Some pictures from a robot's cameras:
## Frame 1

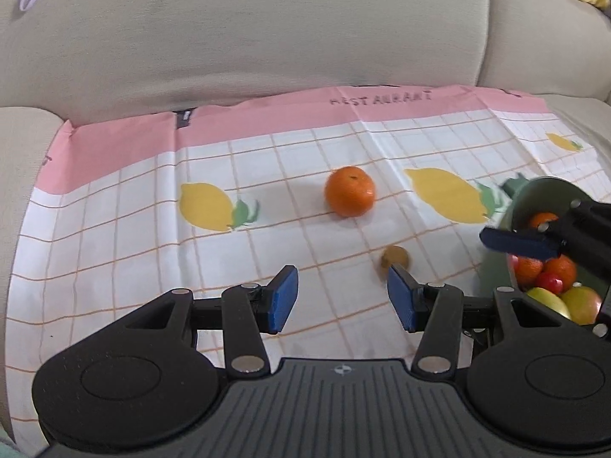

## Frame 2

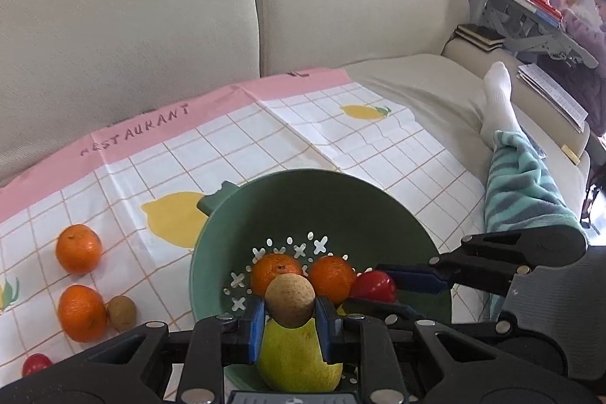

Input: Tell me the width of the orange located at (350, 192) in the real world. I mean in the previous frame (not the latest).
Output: Maybe 47 mm.
